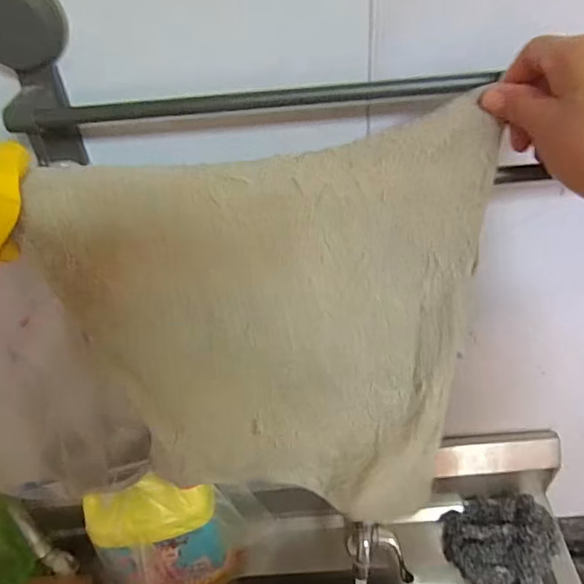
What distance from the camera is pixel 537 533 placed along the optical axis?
70.3 centimetres

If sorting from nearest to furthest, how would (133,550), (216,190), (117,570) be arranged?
(216,190) → (133,550) → (117,570)

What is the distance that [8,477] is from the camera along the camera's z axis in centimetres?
58.9

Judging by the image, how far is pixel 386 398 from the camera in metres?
0.44

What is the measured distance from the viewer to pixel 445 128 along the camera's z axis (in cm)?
34.6

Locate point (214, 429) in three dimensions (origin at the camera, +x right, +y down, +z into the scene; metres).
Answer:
(-0.067, 0.119, 0.453)

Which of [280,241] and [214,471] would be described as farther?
[214,471]

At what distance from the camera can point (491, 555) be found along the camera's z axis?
70.9 centimetres

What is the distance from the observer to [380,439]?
1.523 ft

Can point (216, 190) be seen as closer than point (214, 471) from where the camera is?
Yes

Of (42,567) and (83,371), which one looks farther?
(42,567)

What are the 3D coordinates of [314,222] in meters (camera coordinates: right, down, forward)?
(0.015, -0.046, 0.348)

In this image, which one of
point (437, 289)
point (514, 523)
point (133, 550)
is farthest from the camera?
point (514, 523)

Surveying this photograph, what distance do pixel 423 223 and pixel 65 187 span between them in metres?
0.23

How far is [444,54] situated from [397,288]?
0.19m

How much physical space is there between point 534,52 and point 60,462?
554mm

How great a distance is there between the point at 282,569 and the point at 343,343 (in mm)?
523

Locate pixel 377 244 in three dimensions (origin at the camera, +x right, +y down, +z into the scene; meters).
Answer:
(0.059, -0.032, 0.362)

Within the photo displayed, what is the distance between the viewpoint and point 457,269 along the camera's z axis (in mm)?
366

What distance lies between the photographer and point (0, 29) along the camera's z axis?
0.35 m

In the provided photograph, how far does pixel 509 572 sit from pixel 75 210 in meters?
0.70

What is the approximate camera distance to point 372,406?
0.44 m

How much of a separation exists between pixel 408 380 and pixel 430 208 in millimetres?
148
